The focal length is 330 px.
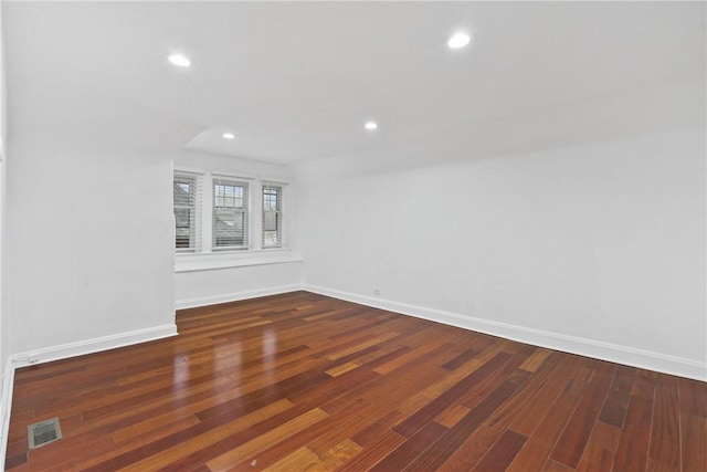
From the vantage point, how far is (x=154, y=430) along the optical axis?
82.4 inches

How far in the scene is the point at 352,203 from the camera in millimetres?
5625

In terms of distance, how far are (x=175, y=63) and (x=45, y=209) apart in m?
2.05

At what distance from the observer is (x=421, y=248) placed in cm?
474

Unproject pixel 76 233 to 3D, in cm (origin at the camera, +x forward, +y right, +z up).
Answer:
(322, -268, 2)

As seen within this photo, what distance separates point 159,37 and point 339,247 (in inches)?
167

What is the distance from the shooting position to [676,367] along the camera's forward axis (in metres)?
2.93

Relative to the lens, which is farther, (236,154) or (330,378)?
(236,154)

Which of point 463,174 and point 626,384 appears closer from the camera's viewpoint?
point 626,384

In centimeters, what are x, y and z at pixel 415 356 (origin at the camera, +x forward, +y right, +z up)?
(333, 63, -121)

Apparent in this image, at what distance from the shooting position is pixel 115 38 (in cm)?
193

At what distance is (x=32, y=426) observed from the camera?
2127 mm

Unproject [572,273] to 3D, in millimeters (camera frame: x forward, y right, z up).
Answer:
(3469, 2290, -392)

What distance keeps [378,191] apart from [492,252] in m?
1.98

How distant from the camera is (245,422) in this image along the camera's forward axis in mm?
2189

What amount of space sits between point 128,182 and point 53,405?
211 cm

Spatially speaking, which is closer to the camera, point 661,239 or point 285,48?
point 285,48

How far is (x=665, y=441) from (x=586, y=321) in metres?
1.45

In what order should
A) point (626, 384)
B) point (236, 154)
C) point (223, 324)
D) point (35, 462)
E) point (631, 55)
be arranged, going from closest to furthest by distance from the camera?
point (35, 462), point (631, 55), point (626, 384), point (223, 324), point (236, 154)

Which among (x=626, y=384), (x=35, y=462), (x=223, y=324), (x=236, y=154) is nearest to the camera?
(x=35, y=462)

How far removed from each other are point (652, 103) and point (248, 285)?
5485 mm

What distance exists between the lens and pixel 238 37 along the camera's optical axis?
6.31 ft

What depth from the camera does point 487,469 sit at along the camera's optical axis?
1.82m
